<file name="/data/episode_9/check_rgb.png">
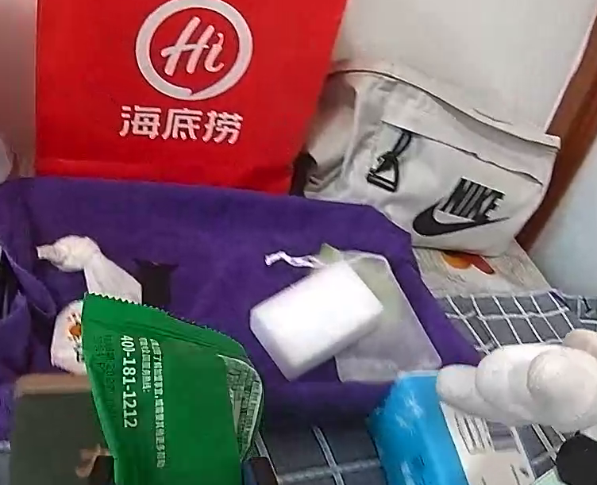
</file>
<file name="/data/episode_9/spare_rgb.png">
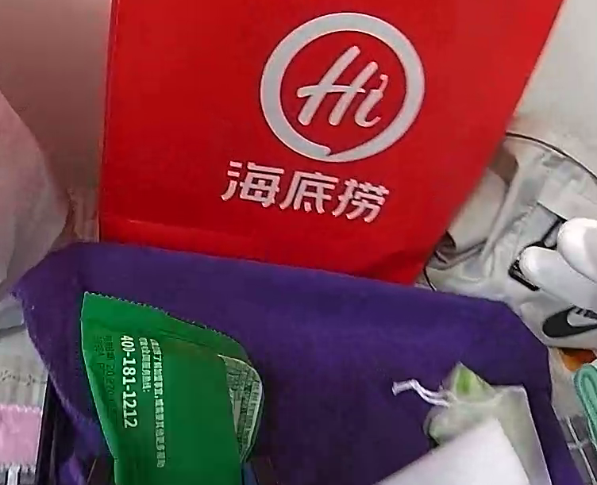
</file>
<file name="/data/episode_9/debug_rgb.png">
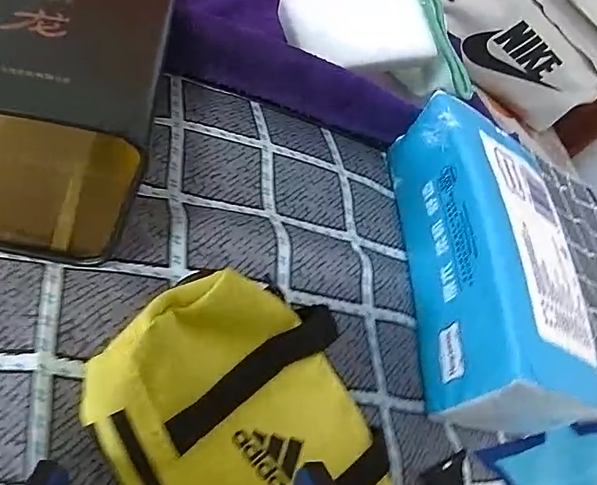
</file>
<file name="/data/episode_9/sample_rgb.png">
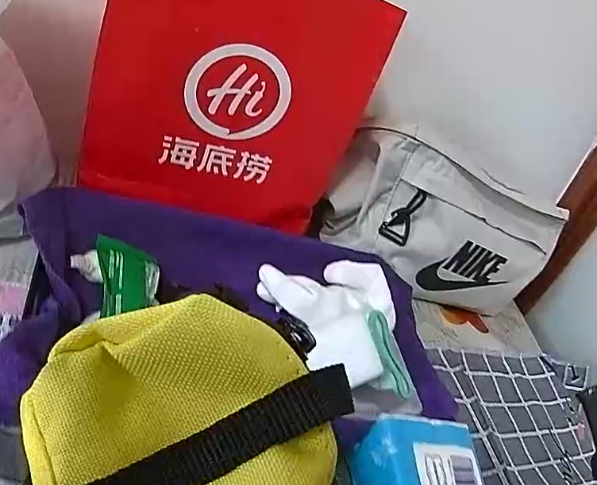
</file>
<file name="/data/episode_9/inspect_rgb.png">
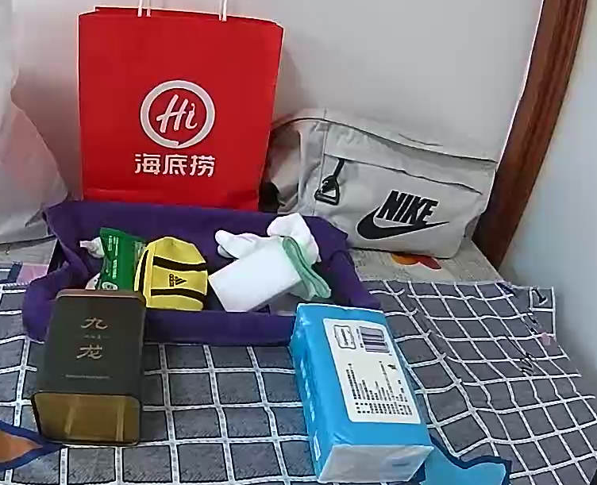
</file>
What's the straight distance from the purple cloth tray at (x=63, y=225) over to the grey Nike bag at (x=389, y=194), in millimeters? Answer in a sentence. The distance from the purple cloth tray at (x=63, y=225) to the grey Nike bag at (x=389, y=194) is 417 mm.
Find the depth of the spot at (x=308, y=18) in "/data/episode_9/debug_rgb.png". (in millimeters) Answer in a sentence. From the lens, the spot at (x=308, y=18) in "/data/episode_9/debug_rgb.png" is about 254 mm away.
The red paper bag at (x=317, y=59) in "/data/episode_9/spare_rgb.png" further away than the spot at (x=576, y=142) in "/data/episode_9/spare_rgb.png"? no
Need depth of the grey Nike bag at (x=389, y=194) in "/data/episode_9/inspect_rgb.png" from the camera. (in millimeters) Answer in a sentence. From where the picture was taken, the grey Nike bag at (x=389, y=194) in "/data/episode_9/inspect_rgb.png" is about 659 mm away.
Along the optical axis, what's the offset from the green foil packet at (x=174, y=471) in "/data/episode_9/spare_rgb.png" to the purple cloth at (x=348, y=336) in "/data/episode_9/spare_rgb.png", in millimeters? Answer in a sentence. The purple cloth at (x=348, y=336) in "/data/episode_9/spare_rgb.png" is more remote from the camera than the green foil packet at (x=174, y=471) in "/data/episode_9/spare_rgb.png" by 216 mm.
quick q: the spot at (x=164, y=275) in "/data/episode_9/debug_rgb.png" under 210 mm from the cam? yes
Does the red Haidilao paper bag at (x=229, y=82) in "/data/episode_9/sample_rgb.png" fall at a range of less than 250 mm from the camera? no
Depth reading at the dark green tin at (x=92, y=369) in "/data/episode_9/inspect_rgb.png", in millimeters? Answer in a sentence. As far as I can tell, the dark green tin at (x=92, y=369) in "/data/episode_9/inspect_rgb.png" is 315 mm from the camera.
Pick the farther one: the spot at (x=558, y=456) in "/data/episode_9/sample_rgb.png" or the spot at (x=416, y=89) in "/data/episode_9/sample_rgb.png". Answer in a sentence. Of the pair the spot at (x=558, y=456) in "/data/episode_9/sample_rgb.png" and the spot at (x=416, y=89) in "/data/episode_9/sample_rgb.png", the one farther out is the spot at (x=416, y=89) in "/data/episode_9/sample_rgb.png".
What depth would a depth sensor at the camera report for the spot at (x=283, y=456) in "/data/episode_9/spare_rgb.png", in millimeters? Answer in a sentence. From the lens, the spot at (x=283, y=456) in "/data/episode_9/spare_rgb.png" is about 242 mm away.
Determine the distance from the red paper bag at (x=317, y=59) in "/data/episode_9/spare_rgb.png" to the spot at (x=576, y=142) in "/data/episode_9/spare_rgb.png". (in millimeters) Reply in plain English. Straight-line distance, the red paper bag at (x=317, y=59) in "/data/episode_9/spare_rgb.png" to the spot at (x=576, y=142) in "/data/episode_9/spare_rgb.png": 225 mm.
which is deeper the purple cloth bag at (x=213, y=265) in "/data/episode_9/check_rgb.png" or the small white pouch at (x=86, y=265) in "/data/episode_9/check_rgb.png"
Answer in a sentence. Between the purple cloth bag at (x=213, y=265) in "/data/episode_9/check_rgb.png" and the small white pouch at (x=86, y=265) in "/data/episode_9/check_rgb.png", the object deeper in the scene is the purple cloth bag.
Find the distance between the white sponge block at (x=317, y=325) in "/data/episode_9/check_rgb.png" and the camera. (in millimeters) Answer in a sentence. Looking through the camera, the white sponge block at (x=317, y=325) in "/data/episode_9/check_rgb.png" is about 310 mm away.
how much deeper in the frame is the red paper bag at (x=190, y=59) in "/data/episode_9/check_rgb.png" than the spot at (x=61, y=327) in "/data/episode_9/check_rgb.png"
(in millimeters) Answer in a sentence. The distance from the camera to the red paper bag at (x=190, y=59) in "/data/episode_9/check_rgb.png" exceeds that to the spot at (x=61, y=327) in "/data/episode_9/check_rgb.png" by 68 mm.
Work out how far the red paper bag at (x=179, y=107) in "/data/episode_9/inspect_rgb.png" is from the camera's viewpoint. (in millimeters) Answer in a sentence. From where the picture was taken, the red paper bag at (x=179, y=107) in "/data/episode_9/inspect_rgb.png" is about 544 mm away.
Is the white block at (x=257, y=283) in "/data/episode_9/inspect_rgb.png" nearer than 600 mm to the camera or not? yes
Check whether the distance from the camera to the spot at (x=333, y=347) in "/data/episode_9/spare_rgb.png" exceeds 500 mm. no
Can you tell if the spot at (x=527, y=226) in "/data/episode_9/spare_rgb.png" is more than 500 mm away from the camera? no
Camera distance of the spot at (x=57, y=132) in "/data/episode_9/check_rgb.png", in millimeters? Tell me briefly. The spot at (x=57, y=132) in "/data/episode_9/check_rgb.png" sits 343 mm from the camera.
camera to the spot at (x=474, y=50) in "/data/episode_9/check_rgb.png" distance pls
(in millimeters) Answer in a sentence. The z-distance from the camera to the spot at (x=474, y=50) in "/data/episode_9/check_rgb.png" is 585 mm.
